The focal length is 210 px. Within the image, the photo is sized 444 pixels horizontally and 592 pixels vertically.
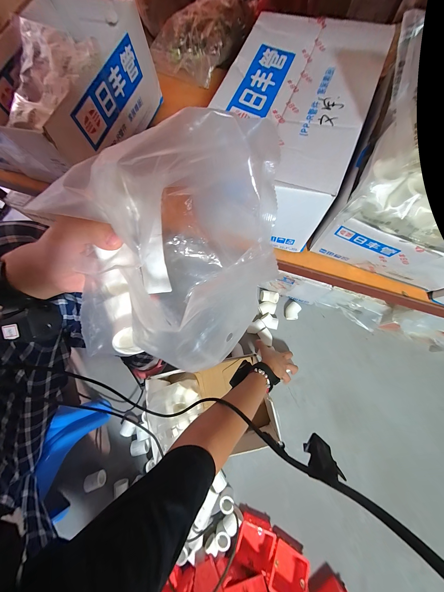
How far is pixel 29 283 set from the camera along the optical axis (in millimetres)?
208

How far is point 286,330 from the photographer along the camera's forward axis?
2.099ft

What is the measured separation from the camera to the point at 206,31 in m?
0.44

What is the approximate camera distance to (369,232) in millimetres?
257

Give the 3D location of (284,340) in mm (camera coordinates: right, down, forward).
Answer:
(194, 137, 636)

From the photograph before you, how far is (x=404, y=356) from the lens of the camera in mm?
590

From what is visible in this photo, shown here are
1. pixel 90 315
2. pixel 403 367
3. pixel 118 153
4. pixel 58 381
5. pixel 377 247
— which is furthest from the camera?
pixel 403 367

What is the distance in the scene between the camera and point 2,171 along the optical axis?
1.561 feet

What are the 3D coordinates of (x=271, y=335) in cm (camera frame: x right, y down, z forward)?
(14.9, 11.8, 61.6)

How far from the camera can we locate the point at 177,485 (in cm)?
21.0

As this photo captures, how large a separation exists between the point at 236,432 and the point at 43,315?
0.912ft

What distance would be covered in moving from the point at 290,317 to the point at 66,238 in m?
0.58

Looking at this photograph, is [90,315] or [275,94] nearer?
[90,315]

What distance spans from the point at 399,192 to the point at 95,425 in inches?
30.79

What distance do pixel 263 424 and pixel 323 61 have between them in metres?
0.73

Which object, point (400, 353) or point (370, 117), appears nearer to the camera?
point (370, 117)

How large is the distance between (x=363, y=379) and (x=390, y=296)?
37.0cm

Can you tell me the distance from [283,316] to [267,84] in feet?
1.74

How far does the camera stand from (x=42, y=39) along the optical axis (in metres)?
0.36

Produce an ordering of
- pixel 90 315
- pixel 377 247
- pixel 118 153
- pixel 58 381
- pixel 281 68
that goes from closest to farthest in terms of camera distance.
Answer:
pixel 118 153 → pixel 90 315 → pixel 377 247 → pixel 281 68 → pixel 58 381

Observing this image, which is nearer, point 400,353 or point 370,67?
point 370,67

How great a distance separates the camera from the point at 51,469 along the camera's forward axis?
44.6cm

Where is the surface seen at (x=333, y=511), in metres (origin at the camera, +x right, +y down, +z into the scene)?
(0.263, 0.509, 0.486)
